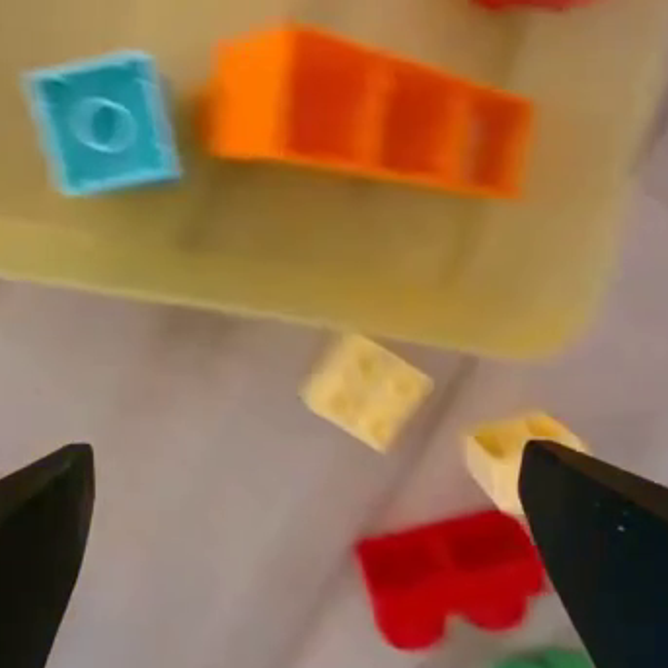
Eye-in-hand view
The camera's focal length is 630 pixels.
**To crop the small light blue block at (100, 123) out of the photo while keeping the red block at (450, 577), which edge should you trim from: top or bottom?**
Top

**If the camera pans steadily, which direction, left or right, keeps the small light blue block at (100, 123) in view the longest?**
Left

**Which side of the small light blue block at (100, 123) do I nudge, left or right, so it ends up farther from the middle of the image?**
Right

